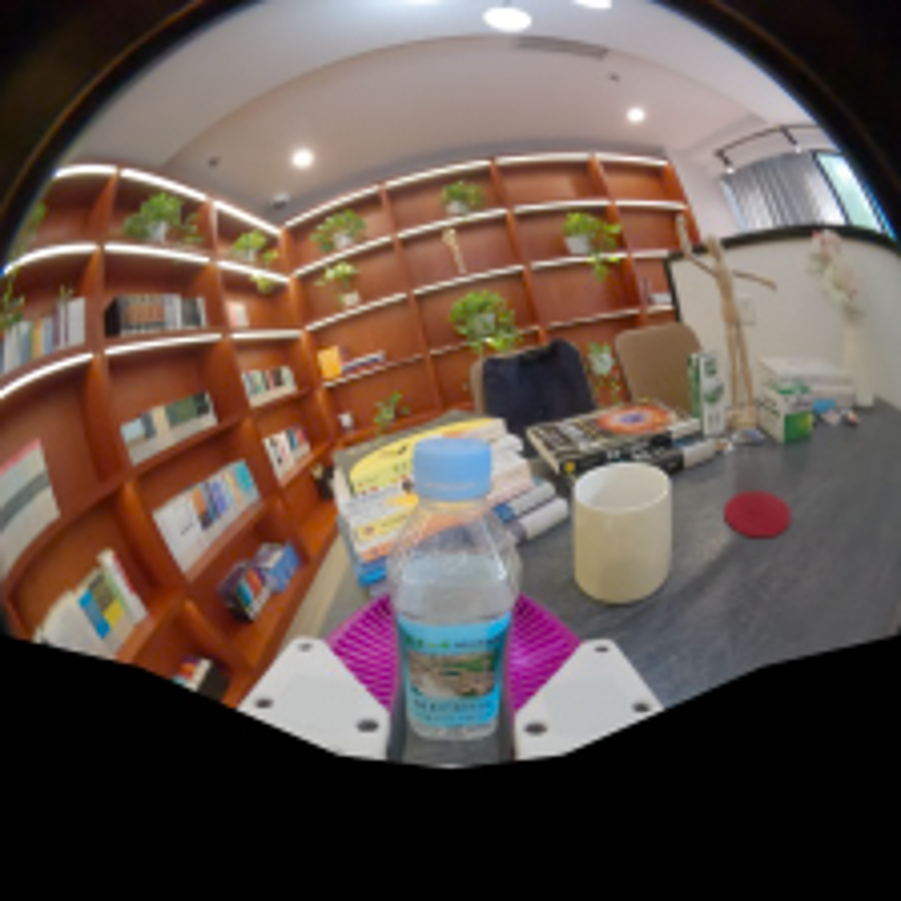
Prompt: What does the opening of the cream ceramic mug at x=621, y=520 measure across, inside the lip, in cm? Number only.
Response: 7.3

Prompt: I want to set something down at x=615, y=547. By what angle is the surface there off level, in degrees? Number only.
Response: 87

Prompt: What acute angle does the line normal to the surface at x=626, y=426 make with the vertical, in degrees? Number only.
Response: 2

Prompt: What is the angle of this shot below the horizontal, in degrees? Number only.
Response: 17

